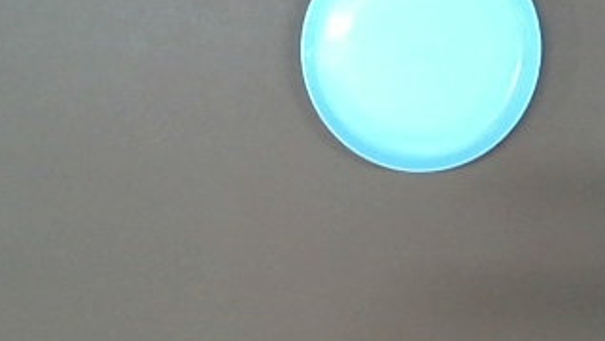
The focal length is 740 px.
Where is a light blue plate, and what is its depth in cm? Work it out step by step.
Pixel: (422, 36)
Edge pixels: (303, 49), (539, 49)
Size in the image = 539 - 303 = 236 px
Real size: about 18.5 cm
Distance = focal length * real size / size in the image = 740 * 18.5 / 236 = 58.0 cm
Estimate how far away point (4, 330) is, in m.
0.630
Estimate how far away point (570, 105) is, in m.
0.593
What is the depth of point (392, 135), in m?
0.592
